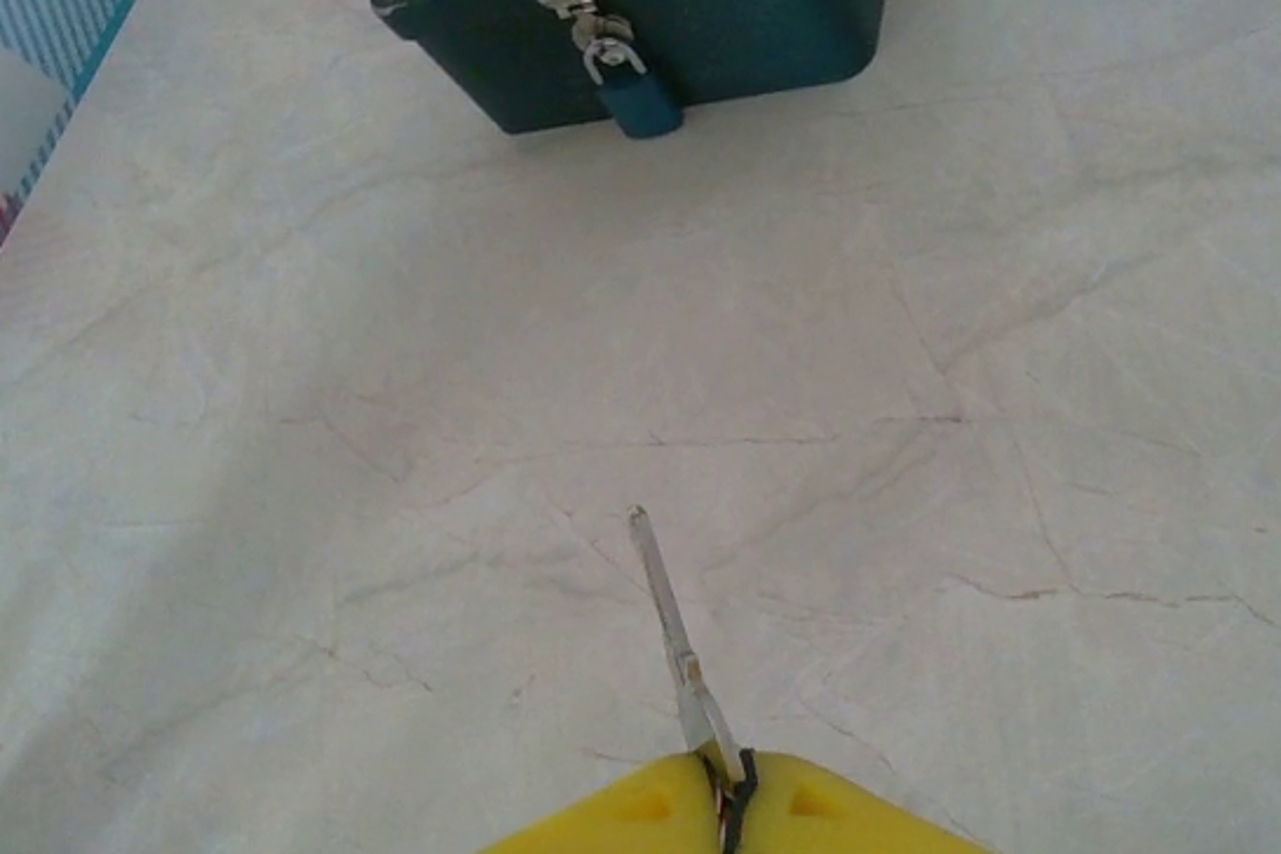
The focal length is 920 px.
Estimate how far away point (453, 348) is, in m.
0.362
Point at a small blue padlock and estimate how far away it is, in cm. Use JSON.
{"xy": [634, 95], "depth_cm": 33.4}
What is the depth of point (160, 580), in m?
0.394
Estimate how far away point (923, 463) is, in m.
0.261
